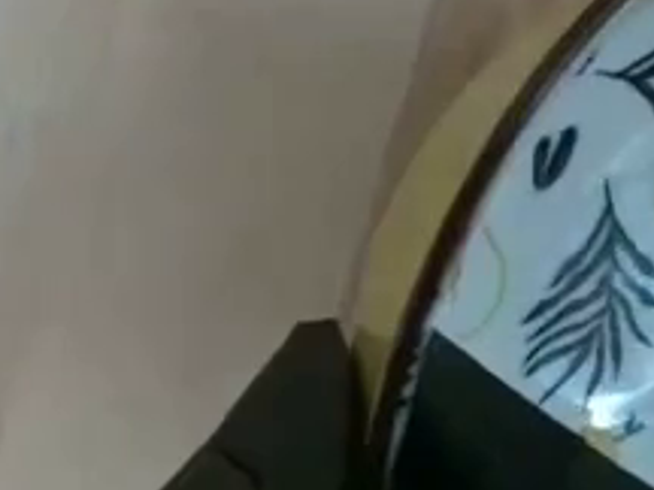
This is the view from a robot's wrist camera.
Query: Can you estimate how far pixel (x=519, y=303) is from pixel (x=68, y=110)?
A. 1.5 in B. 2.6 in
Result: B.
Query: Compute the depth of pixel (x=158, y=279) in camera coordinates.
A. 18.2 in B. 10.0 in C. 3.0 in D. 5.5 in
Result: D.
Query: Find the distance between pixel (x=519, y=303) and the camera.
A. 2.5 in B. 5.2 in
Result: B.
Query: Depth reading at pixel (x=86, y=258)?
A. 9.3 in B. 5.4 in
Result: B.
